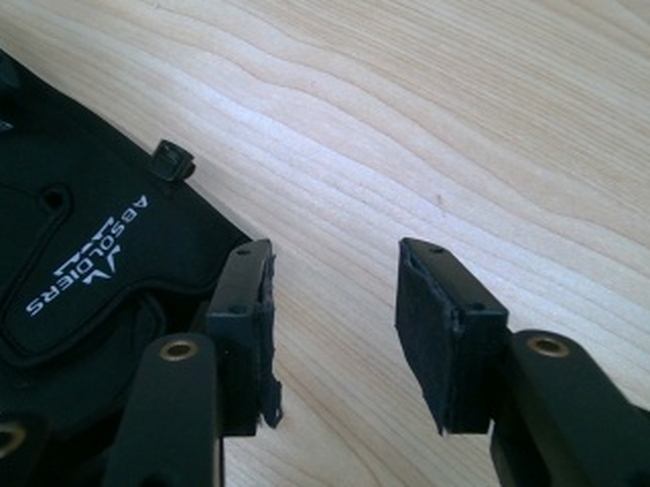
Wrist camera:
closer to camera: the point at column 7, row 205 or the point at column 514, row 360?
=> the point at column 514, row 360
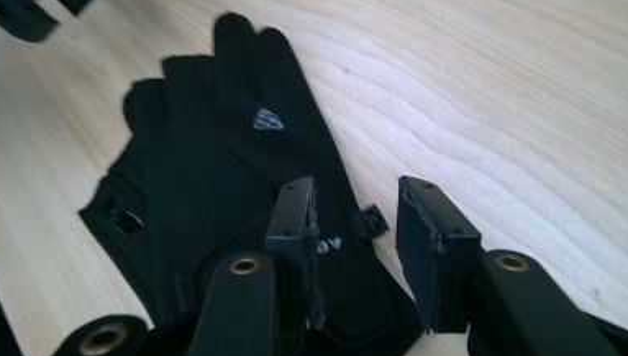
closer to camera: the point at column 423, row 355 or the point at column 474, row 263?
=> the point at column 474, row 263
